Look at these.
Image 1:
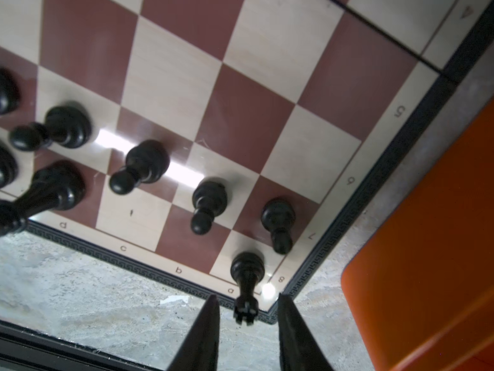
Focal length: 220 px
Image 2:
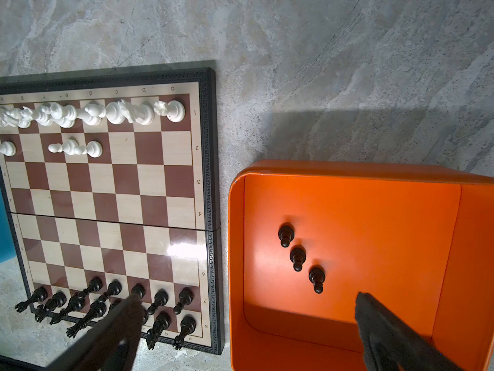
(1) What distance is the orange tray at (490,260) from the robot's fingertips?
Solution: 17.2 centimeters.
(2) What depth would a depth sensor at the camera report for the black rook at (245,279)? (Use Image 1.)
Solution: 10.3 centimeters.
